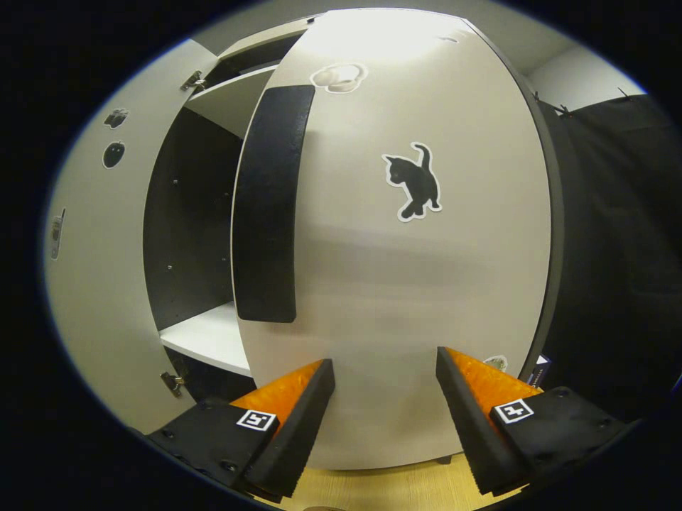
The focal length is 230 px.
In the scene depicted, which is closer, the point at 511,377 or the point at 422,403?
the point at 511,377

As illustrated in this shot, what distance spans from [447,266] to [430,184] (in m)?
0.064

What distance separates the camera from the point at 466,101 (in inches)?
4.92

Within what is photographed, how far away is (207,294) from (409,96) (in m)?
0.442

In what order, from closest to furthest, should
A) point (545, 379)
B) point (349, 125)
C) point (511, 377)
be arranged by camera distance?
point (511, 377) < point (349, 125) < point (545, 379)

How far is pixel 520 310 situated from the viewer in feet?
0.446

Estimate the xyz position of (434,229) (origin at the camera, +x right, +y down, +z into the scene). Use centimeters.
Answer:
(6.1, -2.0, 13.8)

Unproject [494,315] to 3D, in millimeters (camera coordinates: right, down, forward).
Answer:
(117, 53, 139)

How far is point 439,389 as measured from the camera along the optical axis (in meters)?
0.147

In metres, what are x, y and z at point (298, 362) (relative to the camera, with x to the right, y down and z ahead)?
(-0.036, 0.092, 0.154)

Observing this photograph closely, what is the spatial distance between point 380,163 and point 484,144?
8.8 cm

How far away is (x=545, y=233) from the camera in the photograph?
129 millimetres

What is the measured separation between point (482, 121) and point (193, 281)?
1.507 feet

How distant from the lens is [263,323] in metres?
0.152

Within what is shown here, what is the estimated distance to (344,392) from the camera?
154 mm

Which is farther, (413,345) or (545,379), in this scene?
(545,379)

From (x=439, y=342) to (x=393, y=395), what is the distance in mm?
68

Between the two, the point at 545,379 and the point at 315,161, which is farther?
the point at 545,379

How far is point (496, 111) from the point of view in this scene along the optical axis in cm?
12.3

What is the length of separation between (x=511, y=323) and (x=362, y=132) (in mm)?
206

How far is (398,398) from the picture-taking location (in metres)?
0.151

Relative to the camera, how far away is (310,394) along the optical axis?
0.099m

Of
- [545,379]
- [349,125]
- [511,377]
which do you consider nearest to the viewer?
[511,377]
